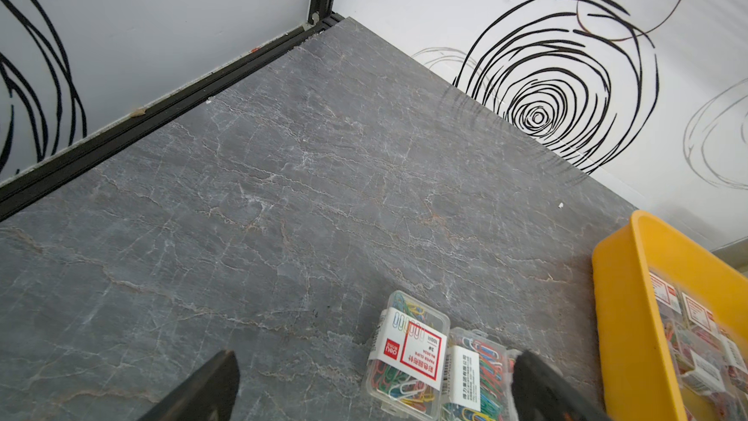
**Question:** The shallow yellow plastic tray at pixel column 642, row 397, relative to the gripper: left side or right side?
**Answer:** Right.

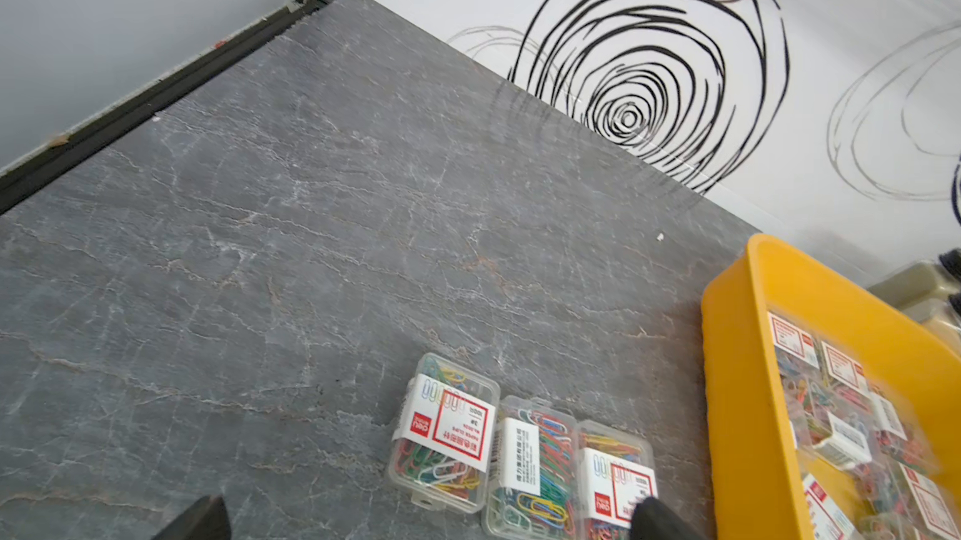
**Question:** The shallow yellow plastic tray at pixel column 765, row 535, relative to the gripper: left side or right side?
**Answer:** Right.

